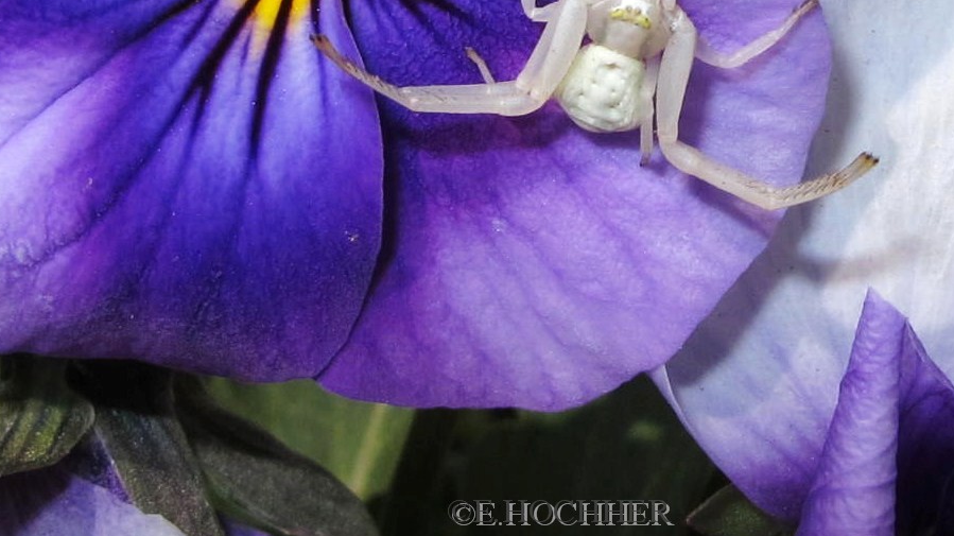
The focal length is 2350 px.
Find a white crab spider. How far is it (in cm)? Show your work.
Position in the image: (614, 71)
Edge pixels: (319, 37), (878, 161)
Apparent size = sqrt((878 - 319)^2 + (161 - 37)^2) = 573 px
Real size ≈ 2.6 cm
Distance = focal length * real size / apparent size = 2350 * 2.6 / 573 = 10.7 cm
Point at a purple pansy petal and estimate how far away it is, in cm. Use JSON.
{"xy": [547, 190], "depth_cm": 11.0}
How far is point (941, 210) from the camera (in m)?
0.12
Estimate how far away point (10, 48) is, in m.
0.11
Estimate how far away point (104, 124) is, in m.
0.11
